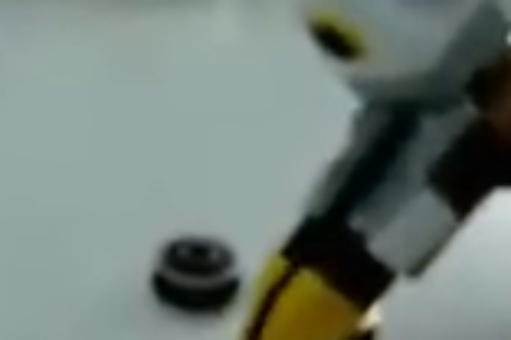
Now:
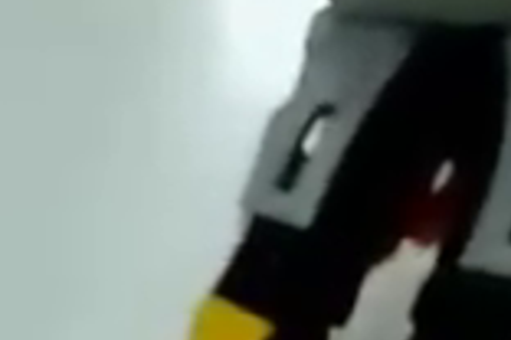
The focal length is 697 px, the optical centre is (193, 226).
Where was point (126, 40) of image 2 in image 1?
hidden
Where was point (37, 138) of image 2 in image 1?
[309, 144]
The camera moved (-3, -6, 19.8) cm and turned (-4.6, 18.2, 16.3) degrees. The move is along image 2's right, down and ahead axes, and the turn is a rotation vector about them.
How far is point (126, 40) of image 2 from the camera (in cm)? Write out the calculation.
Same point in image 1: hidden, so can't triangulate
Estimated depth ≈ 40.0 cm
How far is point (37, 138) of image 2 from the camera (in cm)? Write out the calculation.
Same point in image 1: (309, 144)
Lens distortion: small
With the camera's turn undone = (309, 144) rotated by (4.6, -18.2, -16.3) degrees = (52, 88)
Disparity in y = 88 − 138 = -50 px
Pixels from centre = 88 − 226 = -138 px
Depth = (focal length × move down − pixels from centre × move ahead) / disparity = (697 × (-6) − (-138) × 19.8) / (-50) = (-4182 − (-2732.4)) / (-50) = -1449.6 / (-50) = 29.0 cm
